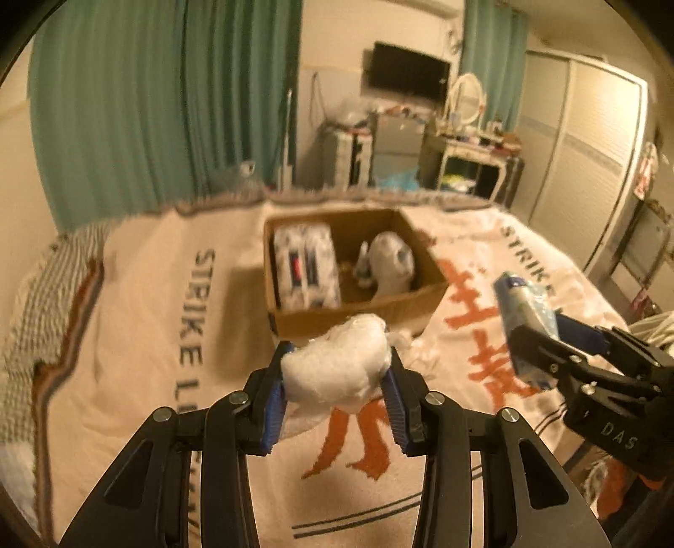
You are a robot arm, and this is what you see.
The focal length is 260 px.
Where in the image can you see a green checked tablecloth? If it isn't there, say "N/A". N/A
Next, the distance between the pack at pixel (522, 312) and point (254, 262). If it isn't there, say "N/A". About 40.0 cm
